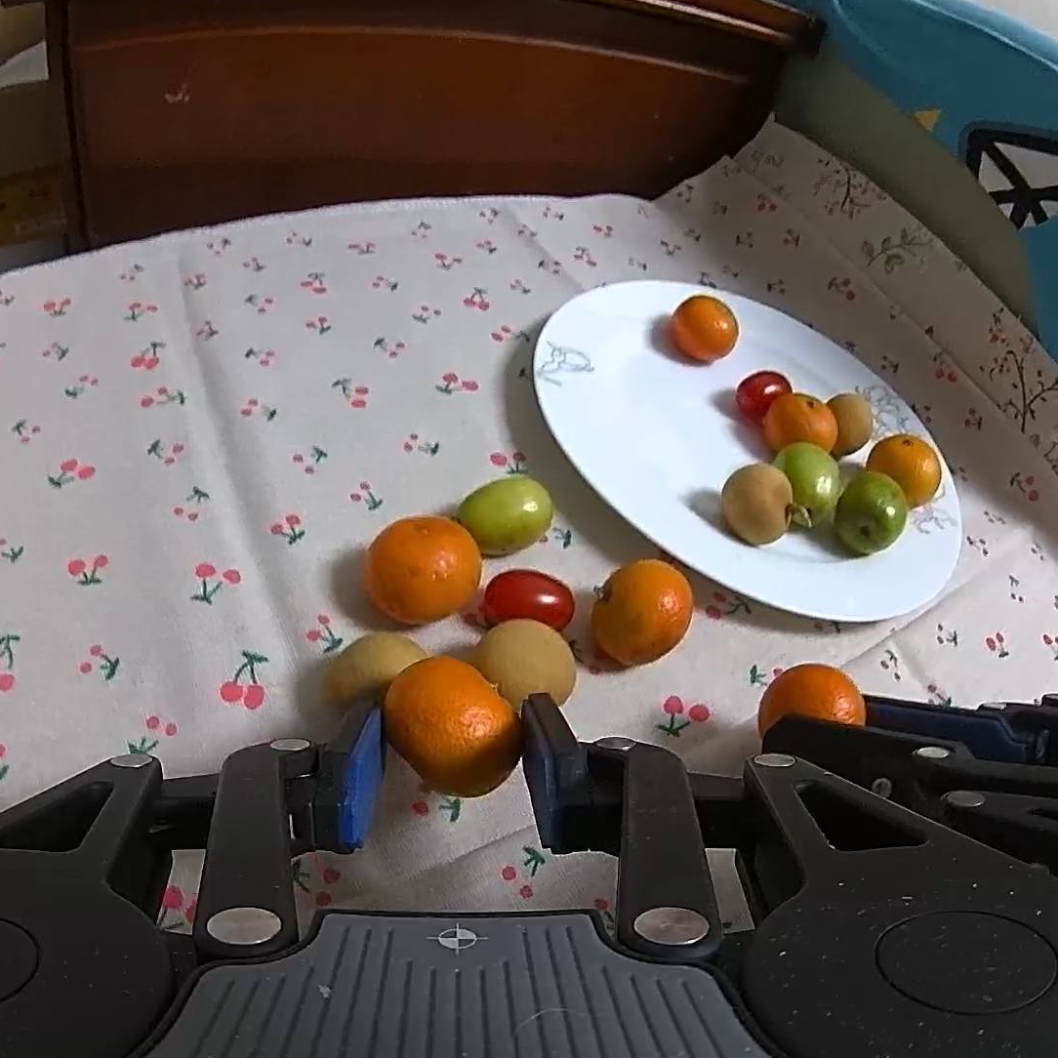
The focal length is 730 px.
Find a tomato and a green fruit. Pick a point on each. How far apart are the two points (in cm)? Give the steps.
Tomato: pixel (519, 592), depth: about 21.2 cm
Green fruit: pixel (508, 512), depth: about 22.9 cm
Difference across the image: about 2.4 cm
Depth difference = 22.9 - 21.2 = 1.7 cm
Straight-line distance = sqrt(difference across the image^2 + depth difference^2) = sqrt(2.4^2 + 1.7^2) = 2.9 cm
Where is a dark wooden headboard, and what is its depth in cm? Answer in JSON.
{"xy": [243, 67], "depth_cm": 32.4}
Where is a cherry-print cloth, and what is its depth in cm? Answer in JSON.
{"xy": [48, 521], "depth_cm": 21.9}
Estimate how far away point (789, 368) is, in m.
0.34
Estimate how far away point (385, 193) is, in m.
0.41
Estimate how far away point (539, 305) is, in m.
0.34
